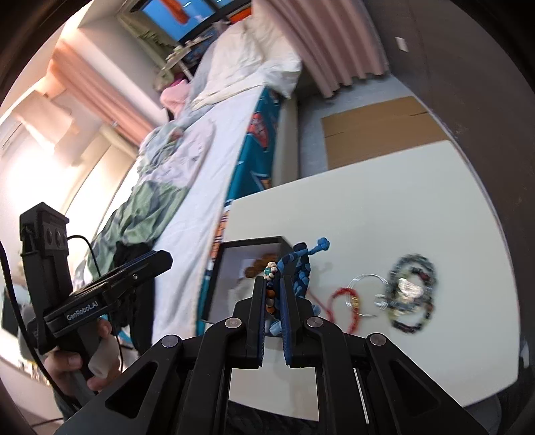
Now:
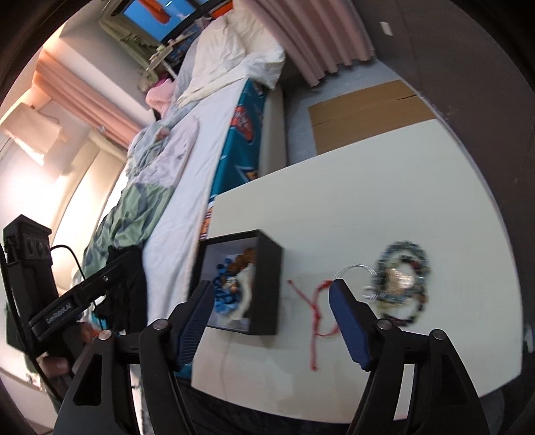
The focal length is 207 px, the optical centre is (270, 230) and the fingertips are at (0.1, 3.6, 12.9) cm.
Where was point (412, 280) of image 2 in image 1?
[421, 290]
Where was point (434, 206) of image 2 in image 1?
[443, 223]
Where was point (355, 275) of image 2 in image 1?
[369, 284]
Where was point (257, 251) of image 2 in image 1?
[278, 256]
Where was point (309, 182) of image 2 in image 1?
[327, 194]
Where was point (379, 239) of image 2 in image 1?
[391, 252]
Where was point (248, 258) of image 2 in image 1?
[266, 263]
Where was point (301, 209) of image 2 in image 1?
[319, 219]
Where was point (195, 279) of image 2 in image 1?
[212, 280]
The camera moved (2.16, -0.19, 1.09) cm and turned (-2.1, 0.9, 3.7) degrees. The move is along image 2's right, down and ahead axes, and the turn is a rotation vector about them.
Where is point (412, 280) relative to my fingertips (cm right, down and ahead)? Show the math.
In image 1: (421, 290)
Lens distortion: too large to triangulate
Depth by eye ~ 16.5 cm
Right of the camera ~ 14.1 cm
Down from the camera ~ 5.0 cm
Offset = (right, down, depth) - fingertips = (14.1, 5.0, 16.5) - (0.1, 3.6, 12.9) = (14.0, 1.4, 3.6) cm
Between the fingers? no
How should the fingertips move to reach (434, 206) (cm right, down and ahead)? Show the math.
In image 1: (443, 223)
Lens distortion: too large to triangulate
Depth by eye ~ 17.7 cm
Right of the camera ~ 18.5 cm
Down from the camera ~ -2.7 cm
Offset = (right, down, depth) - fingertips = (18.5, -2.7, 17.7) - (0.1, 3.6, 12.9) = (18.4, -6.3, 4.8) cm
Between the fingers? no
